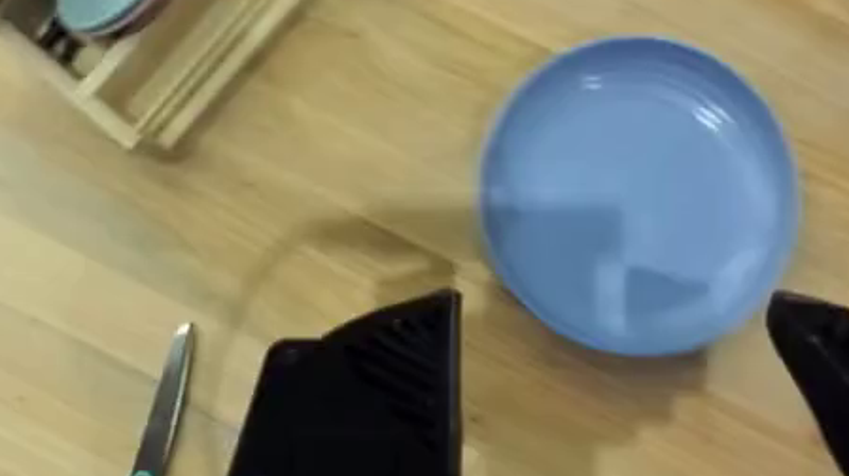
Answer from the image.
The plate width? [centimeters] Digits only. 18.0
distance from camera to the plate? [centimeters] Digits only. 40.8
